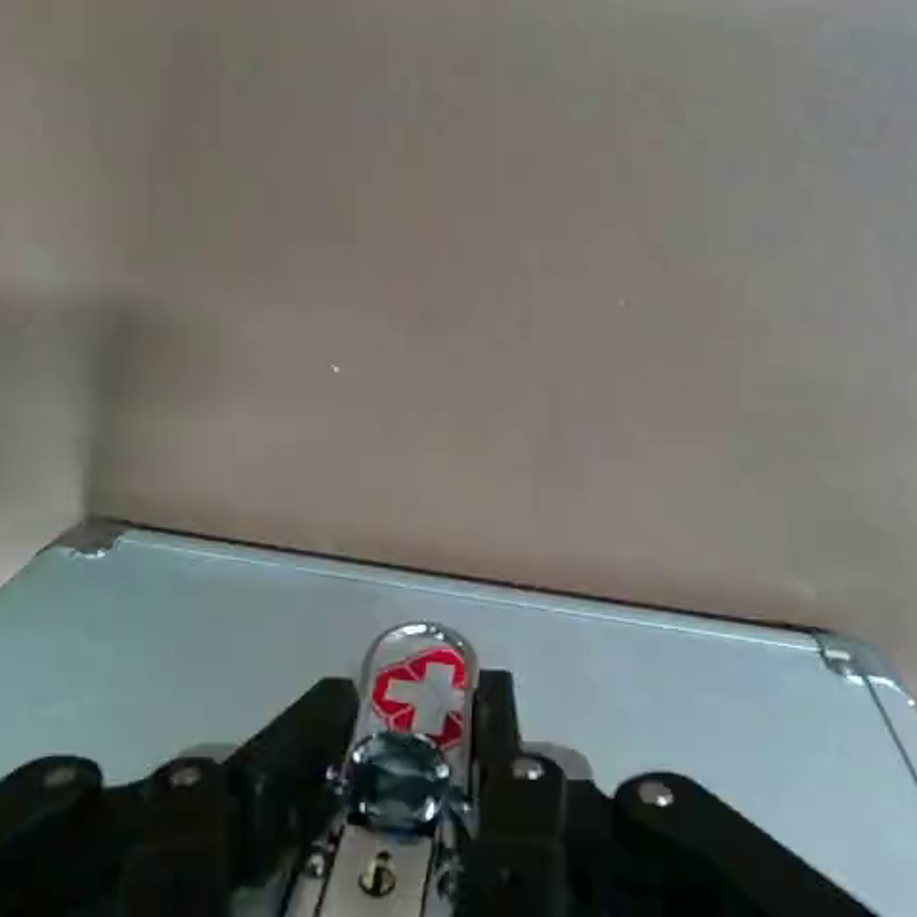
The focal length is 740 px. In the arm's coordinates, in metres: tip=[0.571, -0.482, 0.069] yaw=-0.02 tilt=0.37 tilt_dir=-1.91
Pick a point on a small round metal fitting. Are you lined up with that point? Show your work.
Small round metal fitting: at (400, 780)
Where the gripper would land: (413, 709)
Gap right in the picture ~ 0.003 m
Gap up in the picture ~ 0.009 m (measured parallel to the ground, though from here the point appears below the landing spot)
Picture right, in the arm's axes = (cos(yaw), sin(yaw)) = (cos(-0.02), sin(-0.02)) = (1.000, -0.020)
Picture up, in the arm's axes = (-sin(yaw), cos(yaw)) = (0.020, 1.000)
Move = gap right * picture right + gap up * picture up = 0.003 * (1.000, -0.020) + 0.009 * (0.020, 1.000) = (0.003, 0.009) m
Target = tip + move = (0.571, -0.482) + (0.003, 0.009) = (0.574, -0.473) m
Distance to move = sqrt(0.003**2 + 0.009**2) = 0.009 m
Lined up (within 0.02 m)? 0.009 < 0.02, so yes
